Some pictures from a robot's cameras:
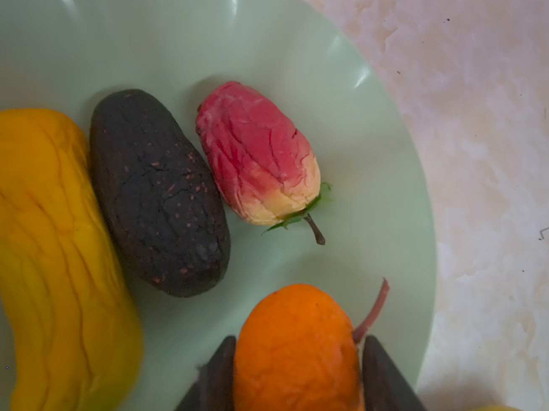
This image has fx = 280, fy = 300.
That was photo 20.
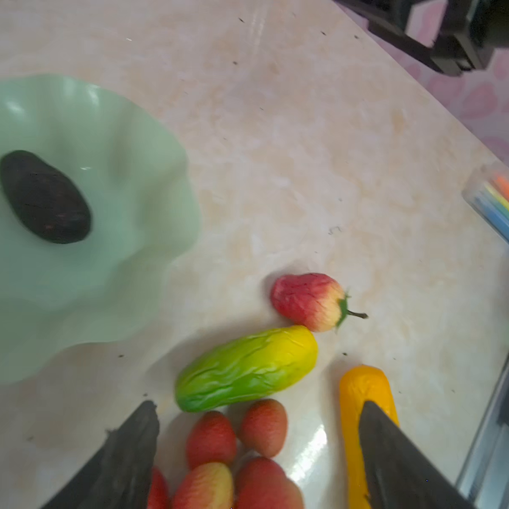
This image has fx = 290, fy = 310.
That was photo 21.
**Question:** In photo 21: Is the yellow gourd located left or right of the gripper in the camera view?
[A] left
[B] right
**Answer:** B

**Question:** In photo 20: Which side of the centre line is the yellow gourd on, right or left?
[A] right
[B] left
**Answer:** B

